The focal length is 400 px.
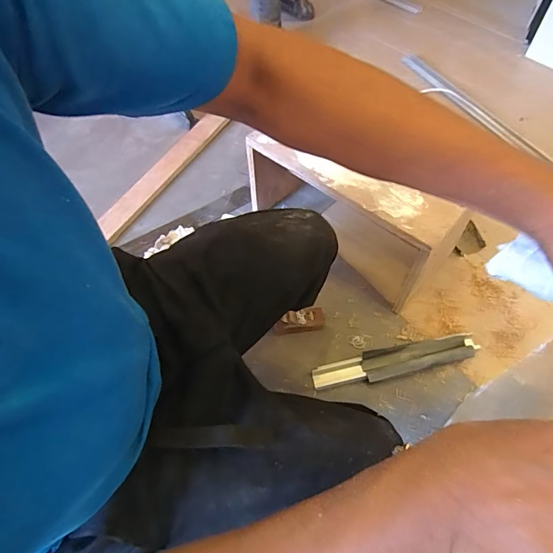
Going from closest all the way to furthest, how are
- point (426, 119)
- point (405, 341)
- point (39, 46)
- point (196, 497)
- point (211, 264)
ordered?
point (39, 46) → point (426, 119) → point (196, 497) → point (211, 264) → point (405, 341)

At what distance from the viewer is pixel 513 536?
0.204 metres

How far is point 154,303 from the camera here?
0.537 m

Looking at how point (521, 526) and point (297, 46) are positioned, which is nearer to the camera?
point (521, 526)

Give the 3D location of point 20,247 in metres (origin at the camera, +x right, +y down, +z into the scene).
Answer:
(-0.141, -0.016, 0.220)

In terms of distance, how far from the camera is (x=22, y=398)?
0.234m

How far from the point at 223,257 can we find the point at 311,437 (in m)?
0.267

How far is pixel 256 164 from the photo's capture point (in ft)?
2.961

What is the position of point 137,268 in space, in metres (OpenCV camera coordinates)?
(-0.195, -0.012, 0.562)

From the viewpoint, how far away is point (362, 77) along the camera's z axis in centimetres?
28.9

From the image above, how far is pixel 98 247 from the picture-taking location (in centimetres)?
31.6

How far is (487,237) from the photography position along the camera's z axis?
1014mm

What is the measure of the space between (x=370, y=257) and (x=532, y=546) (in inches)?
30.87

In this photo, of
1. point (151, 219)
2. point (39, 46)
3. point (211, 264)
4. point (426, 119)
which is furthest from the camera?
point (151, 219)

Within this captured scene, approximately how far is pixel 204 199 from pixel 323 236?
508mm

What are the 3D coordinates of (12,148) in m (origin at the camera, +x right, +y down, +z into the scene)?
(-0.132, -0.064, 0.201)

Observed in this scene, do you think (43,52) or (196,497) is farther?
(196,497)

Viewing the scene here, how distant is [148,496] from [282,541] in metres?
0.215

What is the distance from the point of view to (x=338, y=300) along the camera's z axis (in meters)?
0.900

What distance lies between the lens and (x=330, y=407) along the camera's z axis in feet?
1.754

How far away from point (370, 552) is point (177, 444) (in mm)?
257

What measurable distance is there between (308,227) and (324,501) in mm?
453

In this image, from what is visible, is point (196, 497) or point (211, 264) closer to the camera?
point (196, 497)
